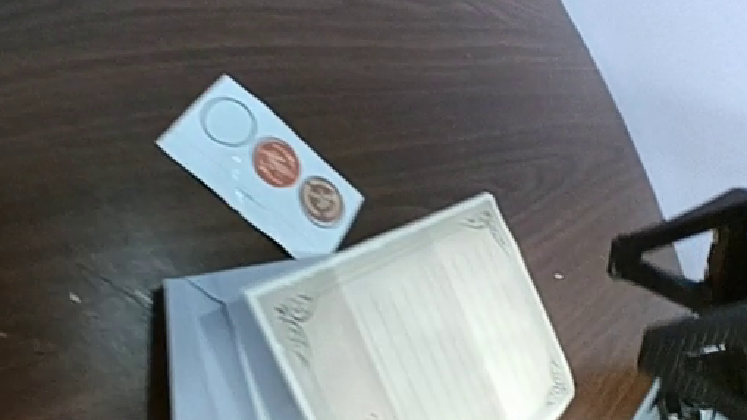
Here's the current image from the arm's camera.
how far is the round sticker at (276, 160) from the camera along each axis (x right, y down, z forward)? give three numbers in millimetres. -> [-48, -34, 284]
